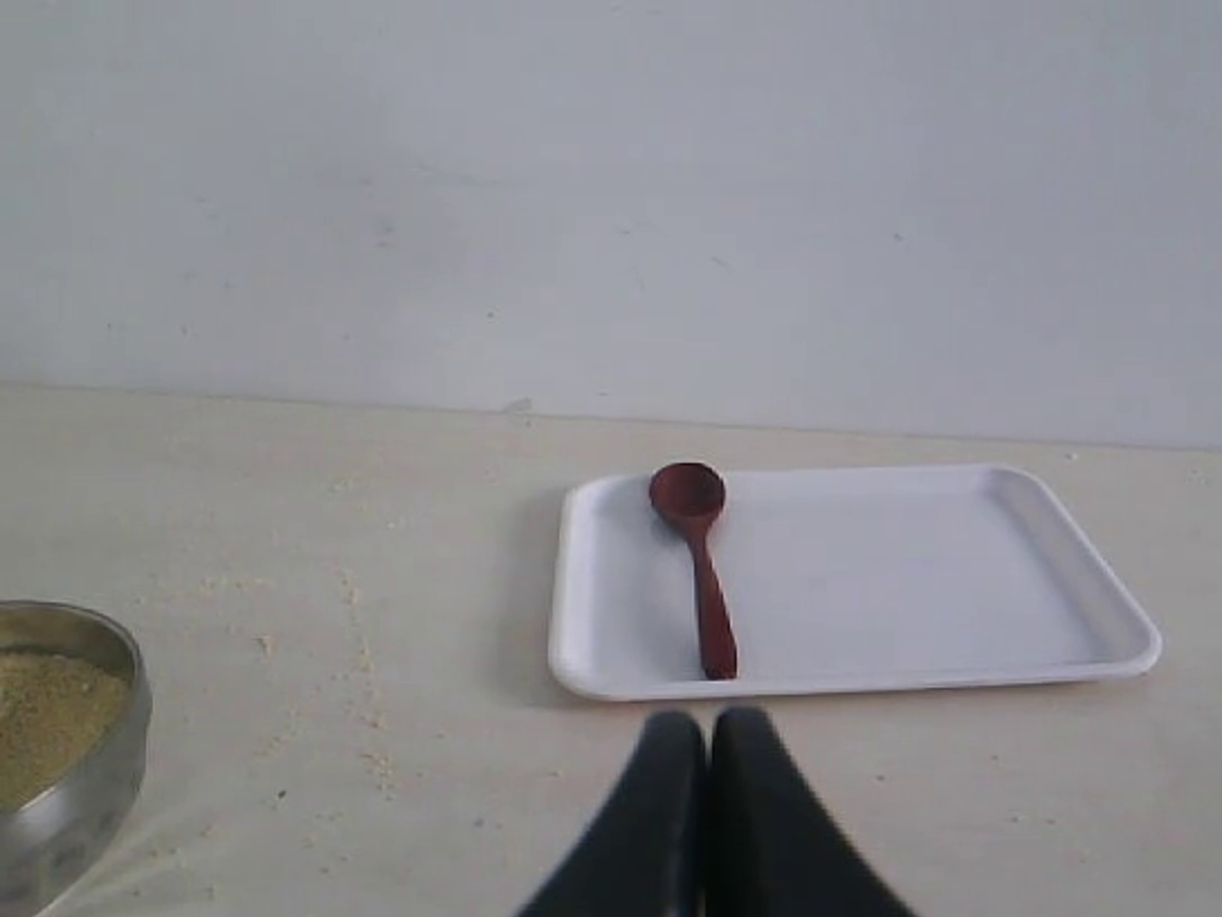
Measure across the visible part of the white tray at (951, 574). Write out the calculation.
Physical size ~ 26.3 cm
Edges: (555, 592), (1109, 571)
Size in pixels = sqrt((1109 - 555)**2 + (592 - 571)**2) = 554 px
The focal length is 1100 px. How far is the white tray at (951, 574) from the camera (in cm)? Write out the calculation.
Depth = focal length * physical size / size in pixels = 1100 * 26.3 / 554 = 52.2 cm
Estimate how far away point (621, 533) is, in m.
0.577
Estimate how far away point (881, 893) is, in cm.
8.2
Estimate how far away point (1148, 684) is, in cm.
47.0
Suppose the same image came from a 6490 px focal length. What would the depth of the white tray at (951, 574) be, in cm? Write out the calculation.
Depth = focal length * physical size / size in pixels = 6490 * 26.3 / 554 = 308.1 cm
